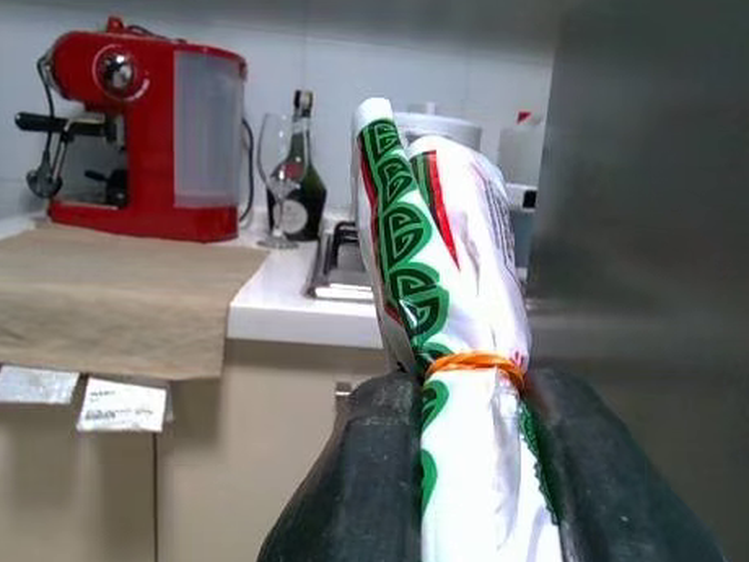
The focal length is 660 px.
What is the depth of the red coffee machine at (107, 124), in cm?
90.1
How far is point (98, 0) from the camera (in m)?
0.996
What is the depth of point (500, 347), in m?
0.089
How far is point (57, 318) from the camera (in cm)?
62.2
